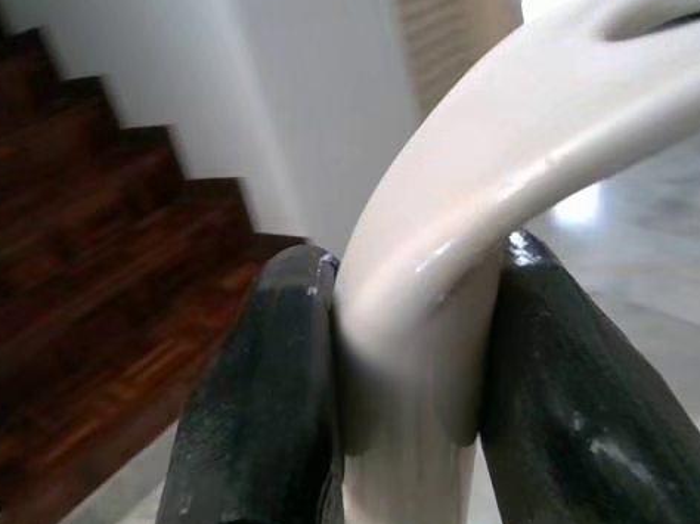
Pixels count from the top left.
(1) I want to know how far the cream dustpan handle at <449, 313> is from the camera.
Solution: 6.4 cm
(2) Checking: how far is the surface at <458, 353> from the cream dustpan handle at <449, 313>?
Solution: 0.7 cm
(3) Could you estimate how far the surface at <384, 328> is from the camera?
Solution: 6.5 cm
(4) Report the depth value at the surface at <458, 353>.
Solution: 6.8 cm
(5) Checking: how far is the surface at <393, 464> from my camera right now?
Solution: 7.9 cm
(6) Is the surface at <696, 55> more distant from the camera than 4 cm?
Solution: yep
